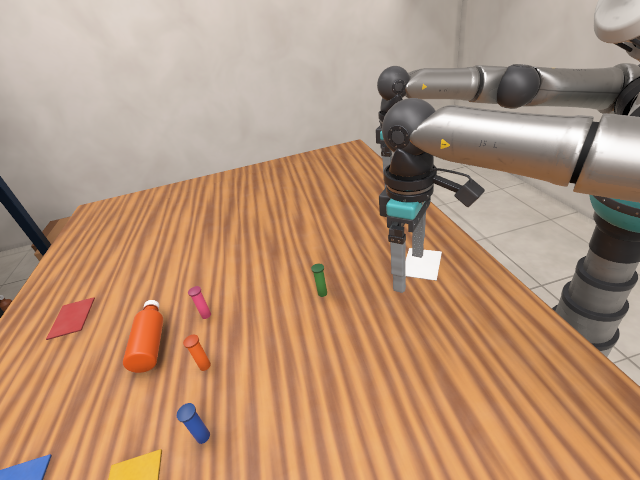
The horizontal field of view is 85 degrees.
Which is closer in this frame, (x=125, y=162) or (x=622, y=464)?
(x=622, y=464)

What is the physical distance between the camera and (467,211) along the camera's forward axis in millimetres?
2621

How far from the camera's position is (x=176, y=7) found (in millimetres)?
2539

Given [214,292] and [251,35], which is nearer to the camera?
[214,292]

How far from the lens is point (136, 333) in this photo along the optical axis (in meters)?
0.798

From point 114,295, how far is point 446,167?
117.15 inches

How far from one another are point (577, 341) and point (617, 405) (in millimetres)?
132

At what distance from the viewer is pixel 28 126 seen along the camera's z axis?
2.707m

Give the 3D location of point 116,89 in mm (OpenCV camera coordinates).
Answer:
(-1596, -1180, 2719)

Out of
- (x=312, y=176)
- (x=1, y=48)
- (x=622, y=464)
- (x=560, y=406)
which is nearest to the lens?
(x=622, y=464)

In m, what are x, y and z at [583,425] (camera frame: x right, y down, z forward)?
(0.436, 0.307, 0.574)

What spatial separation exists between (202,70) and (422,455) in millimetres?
3024

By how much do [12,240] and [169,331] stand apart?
330.9cm

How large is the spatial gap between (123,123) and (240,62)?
42.79 inches

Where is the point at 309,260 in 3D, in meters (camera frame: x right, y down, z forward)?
(-0.031, 0.061, 1.032)

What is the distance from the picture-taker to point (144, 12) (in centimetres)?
250.9

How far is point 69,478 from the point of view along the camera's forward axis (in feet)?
2.047

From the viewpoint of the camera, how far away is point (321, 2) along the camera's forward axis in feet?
9.007

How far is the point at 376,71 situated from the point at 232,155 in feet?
4.979

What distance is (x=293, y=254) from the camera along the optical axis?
1.067 meters

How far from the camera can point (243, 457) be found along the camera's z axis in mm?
610

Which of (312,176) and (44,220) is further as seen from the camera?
(44,220)

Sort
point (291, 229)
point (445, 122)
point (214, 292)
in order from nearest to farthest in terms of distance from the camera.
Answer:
point (445, 122)
point (214, 292)
point (291, 229)
